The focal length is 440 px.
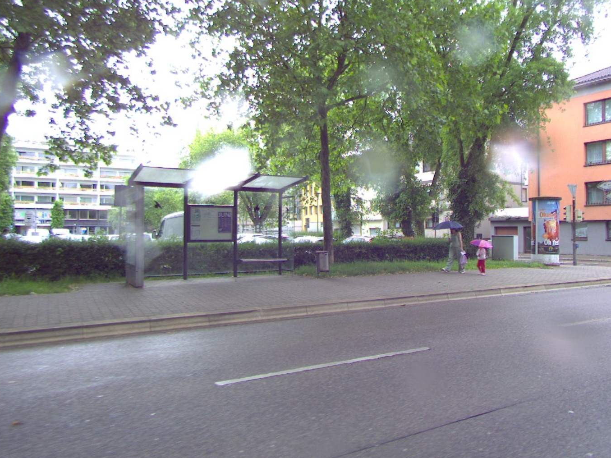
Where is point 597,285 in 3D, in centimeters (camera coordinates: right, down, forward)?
(844, 157, 1299)

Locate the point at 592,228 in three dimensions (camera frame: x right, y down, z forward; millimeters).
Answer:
(20535, -27, 32041)

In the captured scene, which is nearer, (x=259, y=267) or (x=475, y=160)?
(x=259, y=267)

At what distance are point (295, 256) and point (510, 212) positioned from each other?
89.5 feet

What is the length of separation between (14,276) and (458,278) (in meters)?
12.1

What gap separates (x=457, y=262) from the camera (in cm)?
1518

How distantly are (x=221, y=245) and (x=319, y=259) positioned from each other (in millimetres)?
3982

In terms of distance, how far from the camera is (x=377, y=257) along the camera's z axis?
60.1 ft

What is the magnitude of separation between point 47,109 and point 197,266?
7060 millimetres

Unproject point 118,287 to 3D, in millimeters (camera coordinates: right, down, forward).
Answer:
(-4149, 1254, 9844)

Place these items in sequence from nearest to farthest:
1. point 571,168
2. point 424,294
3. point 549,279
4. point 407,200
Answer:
1. point 424,294
2. point 549,279
3. point 407,200
4. point 571,168

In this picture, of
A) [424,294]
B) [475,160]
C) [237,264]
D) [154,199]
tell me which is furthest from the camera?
[154,199]

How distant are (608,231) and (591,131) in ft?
22.6

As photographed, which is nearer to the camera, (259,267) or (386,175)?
(259,267)

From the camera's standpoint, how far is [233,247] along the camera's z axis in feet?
43.1

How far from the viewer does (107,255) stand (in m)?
13.3

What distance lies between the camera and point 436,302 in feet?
32.5

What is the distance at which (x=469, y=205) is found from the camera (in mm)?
20104

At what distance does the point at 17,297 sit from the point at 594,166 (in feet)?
116

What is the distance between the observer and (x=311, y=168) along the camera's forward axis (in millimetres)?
17415

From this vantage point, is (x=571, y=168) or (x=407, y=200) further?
(x=571, y=168)

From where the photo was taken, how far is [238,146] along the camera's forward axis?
44673 mm

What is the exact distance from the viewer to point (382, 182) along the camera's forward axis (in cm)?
2713
